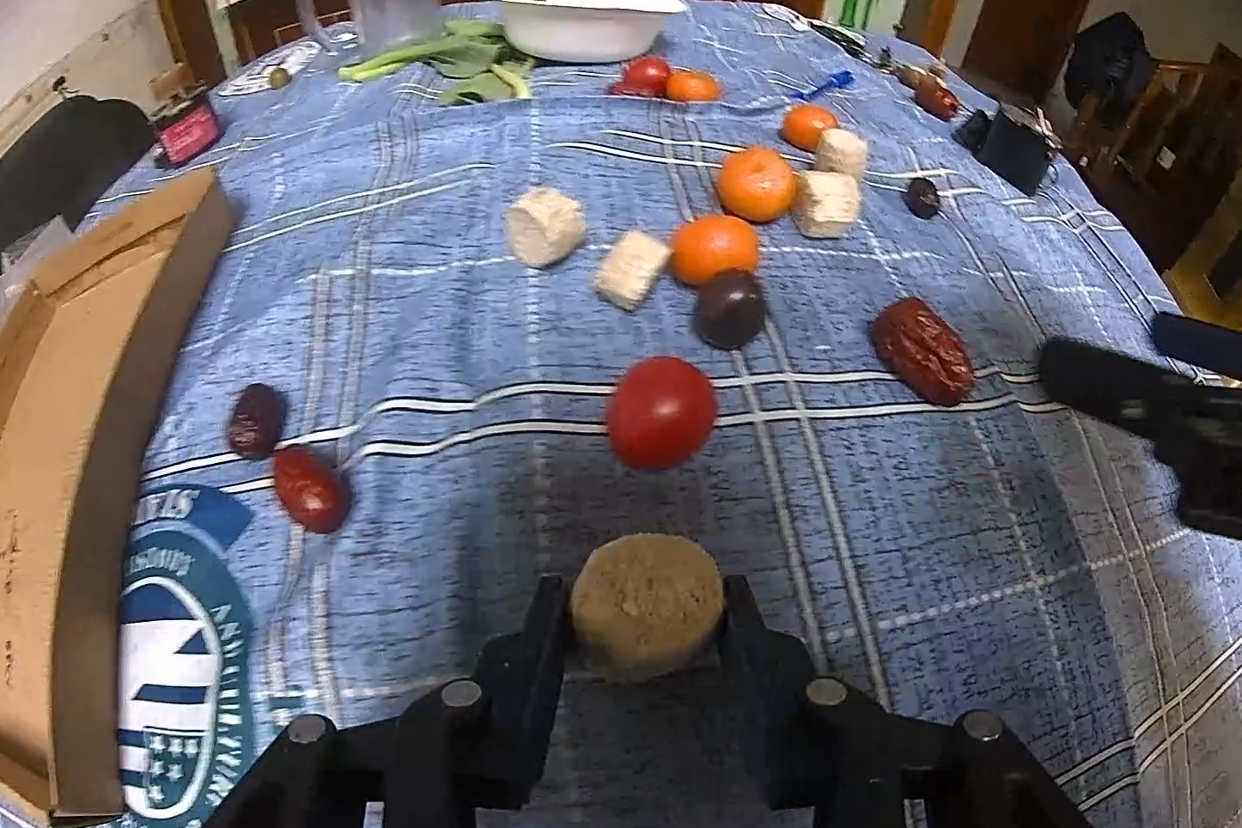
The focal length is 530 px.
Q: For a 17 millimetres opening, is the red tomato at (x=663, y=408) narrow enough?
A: No.
